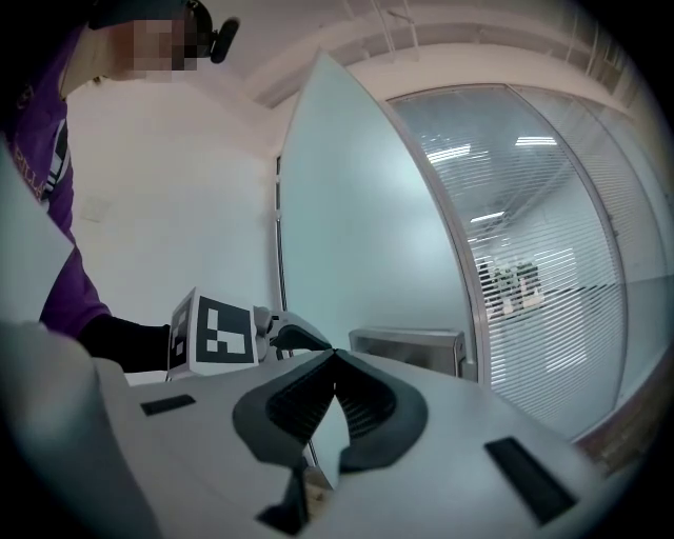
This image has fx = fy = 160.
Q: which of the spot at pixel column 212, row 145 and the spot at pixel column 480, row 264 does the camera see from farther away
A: The spot at pixel column 212, row 145
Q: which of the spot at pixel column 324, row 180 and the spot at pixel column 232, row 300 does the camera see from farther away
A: The spot at pixel column 324, row 180
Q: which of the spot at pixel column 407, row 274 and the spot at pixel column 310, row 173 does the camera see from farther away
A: The spot at pixel column 310, row 173
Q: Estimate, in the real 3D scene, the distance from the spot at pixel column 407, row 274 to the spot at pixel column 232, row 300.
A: Approx. 62.4 centimetres
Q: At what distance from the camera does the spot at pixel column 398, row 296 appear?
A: Approx. 62.6 centimetres
